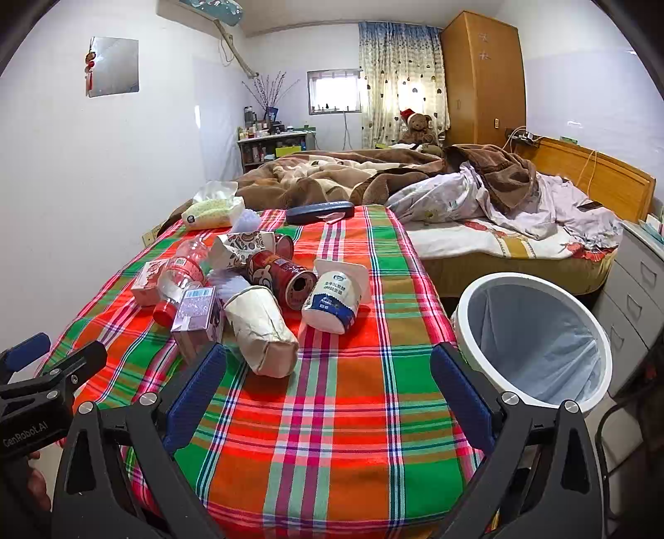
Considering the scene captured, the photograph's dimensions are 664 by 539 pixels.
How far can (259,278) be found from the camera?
11.59 inches

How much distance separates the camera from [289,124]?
2435mm

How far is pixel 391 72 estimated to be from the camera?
6.418 ft

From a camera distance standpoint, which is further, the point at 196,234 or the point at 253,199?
the point at 253,199

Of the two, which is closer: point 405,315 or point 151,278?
point 405,315

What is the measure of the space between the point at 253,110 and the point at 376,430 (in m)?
2.990

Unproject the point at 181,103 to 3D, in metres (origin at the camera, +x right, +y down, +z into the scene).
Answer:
(-1.021, -1.213, 1.288)

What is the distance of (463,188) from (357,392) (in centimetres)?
82.3

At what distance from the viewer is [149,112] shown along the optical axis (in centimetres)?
103.1

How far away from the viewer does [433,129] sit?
2187 mm

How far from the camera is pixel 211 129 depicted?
5.642 ft

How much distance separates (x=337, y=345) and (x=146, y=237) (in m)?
1.455

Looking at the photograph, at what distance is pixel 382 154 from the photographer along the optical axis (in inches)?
59.49

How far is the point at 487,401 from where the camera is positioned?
0.063 m

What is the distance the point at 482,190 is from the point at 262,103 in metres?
2.516

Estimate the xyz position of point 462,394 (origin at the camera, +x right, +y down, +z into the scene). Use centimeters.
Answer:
(5.0, 4.4, 7.7)
